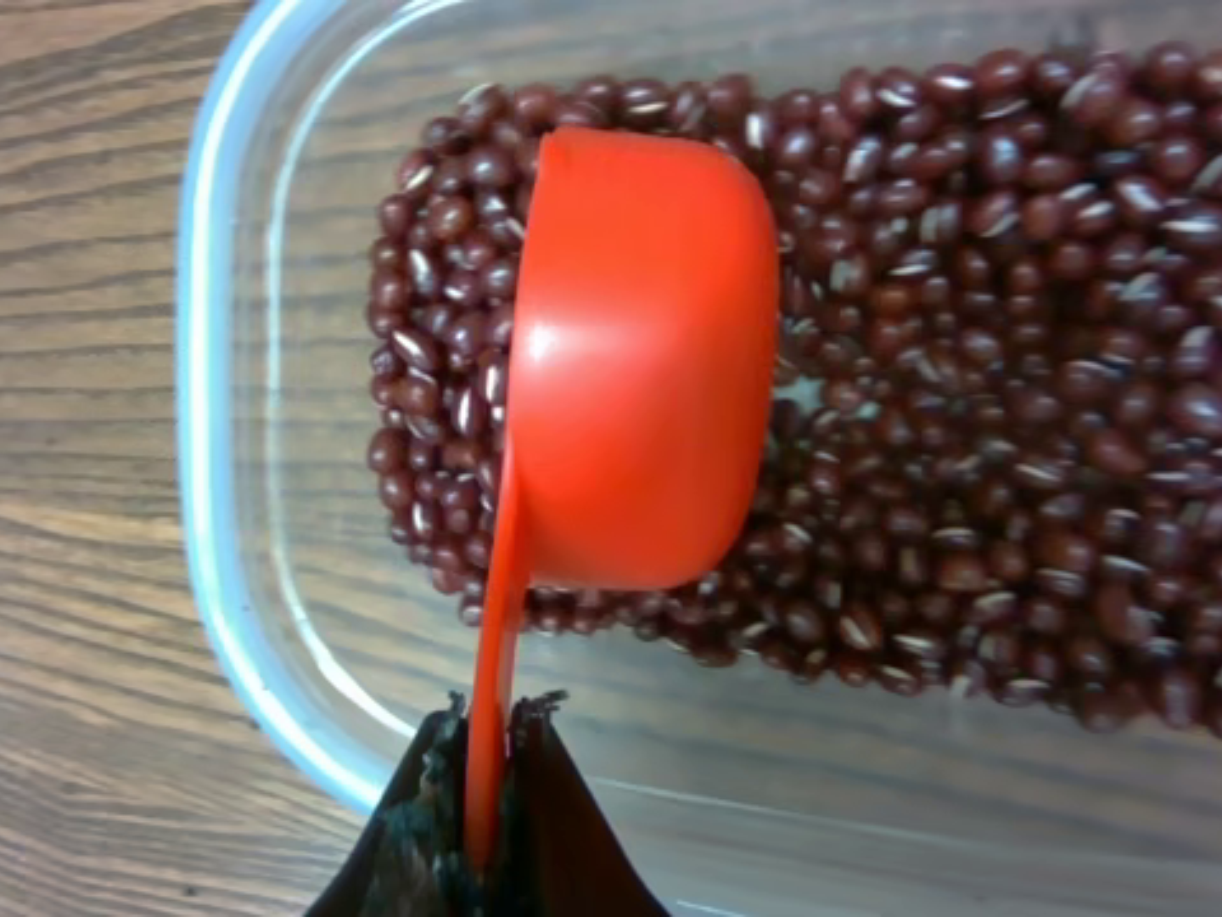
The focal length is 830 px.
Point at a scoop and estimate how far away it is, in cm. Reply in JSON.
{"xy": [642, 352], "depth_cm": 8.8}
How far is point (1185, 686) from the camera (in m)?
0.106
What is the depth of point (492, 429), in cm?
13.1
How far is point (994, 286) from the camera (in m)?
0.116
